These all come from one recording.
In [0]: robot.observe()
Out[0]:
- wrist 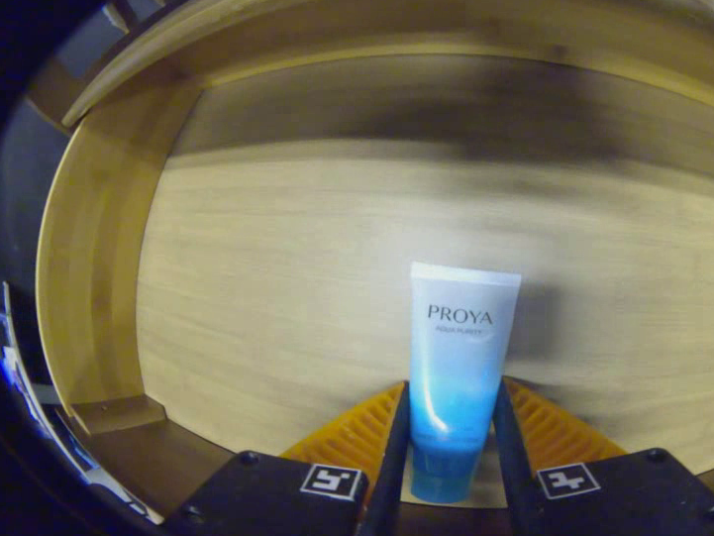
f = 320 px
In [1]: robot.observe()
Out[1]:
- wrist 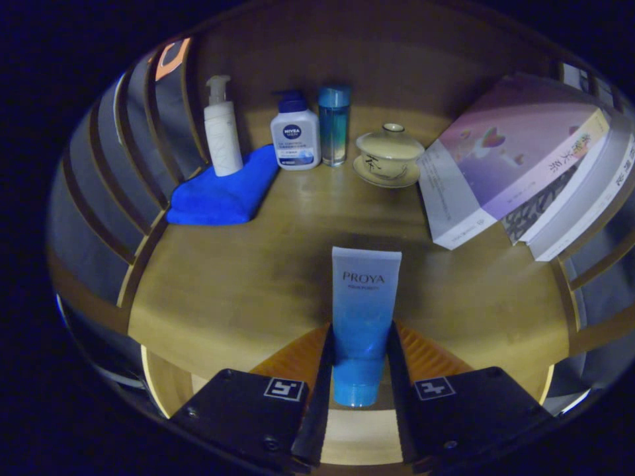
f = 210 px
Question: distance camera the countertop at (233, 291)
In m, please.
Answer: Approximately 0.170m

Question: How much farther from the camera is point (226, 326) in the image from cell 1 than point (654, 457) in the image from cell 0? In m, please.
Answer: 0.109m

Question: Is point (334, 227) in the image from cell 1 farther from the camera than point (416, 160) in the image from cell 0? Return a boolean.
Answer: True

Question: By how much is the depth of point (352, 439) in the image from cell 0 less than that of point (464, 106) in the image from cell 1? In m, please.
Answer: 0.073m

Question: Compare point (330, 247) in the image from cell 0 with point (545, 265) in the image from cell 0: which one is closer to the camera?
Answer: Point (545, 265) in the image from cell 0

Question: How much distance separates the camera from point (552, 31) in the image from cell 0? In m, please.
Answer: Approximately 0.103m

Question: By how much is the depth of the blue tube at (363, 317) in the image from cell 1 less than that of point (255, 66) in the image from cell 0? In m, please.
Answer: 0.079m

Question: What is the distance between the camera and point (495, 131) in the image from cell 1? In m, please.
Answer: Approximately 0.113m

